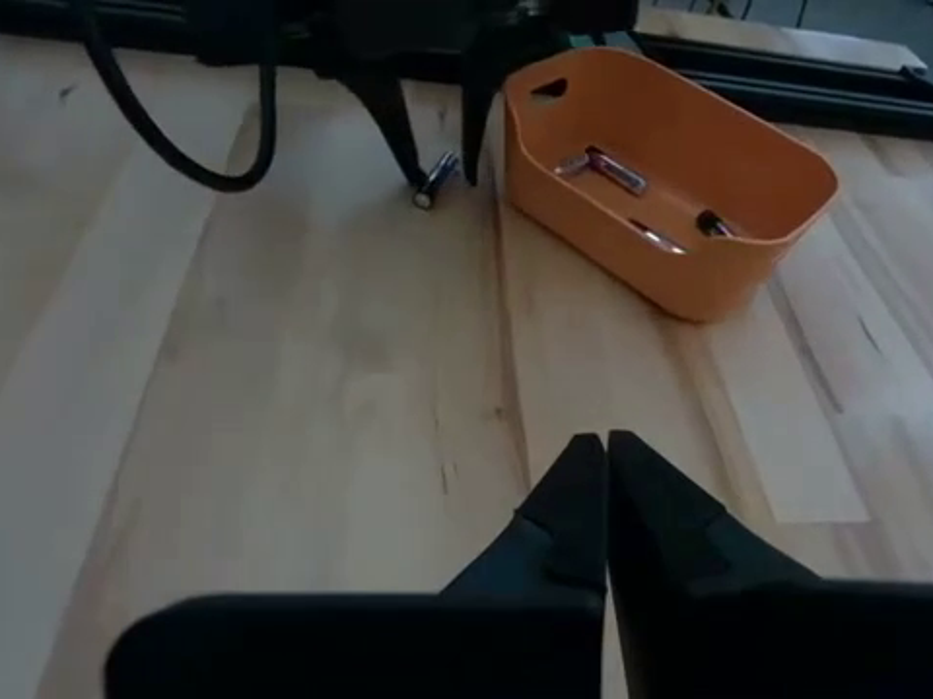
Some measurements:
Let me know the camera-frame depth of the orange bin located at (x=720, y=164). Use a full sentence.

From the lens, the orange bin located at (x=720, y=164) is about 33.8 cm away.

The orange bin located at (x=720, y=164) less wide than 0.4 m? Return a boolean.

True

